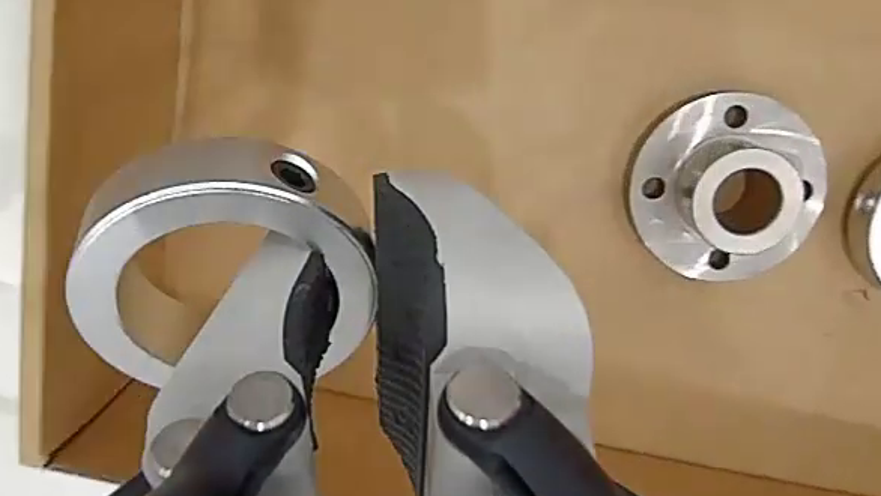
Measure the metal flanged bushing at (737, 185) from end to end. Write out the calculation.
Real size ≈ 5.5 cm
Endpoints: (627, 185), (826, 185)
Apparent size = 826 − 627 = 199 px
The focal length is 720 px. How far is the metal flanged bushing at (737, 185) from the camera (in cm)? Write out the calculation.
Distance = focal length × real size ÷ apparent size = 720 × 5.5 ÷ 199 = 19.9 cm
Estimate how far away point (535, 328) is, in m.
0.095
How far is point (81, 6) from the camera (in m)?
0.161
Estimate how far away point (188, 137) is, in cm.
22.1
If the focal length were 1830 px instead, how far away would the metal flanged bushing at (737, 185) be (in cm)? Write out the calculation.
Distance = focal length × real size ÷ apparent size = 1830 × 5.5 ÷ 199 = 50.6 cm
